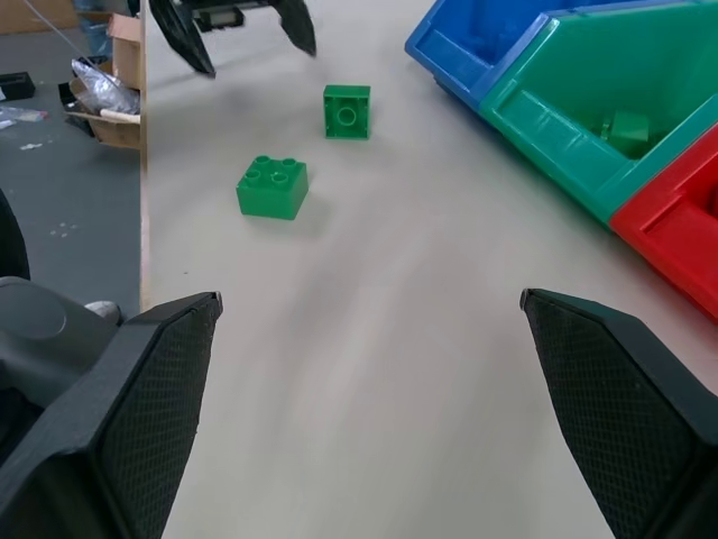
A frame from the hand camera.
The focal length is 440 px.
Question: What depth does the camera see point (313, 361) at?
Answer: Maybe 19.1 centimetres.

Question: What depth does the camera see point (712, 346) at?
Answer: Maybe 18.5 centimetres.

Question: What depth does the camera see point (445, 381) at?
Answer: Maybe 18.2 centimetres.

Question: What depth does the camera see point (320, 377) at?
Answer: Maybe 18.6 centimetres.

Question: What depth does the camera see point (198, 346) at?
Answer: Maybe 8.8 centimetres.

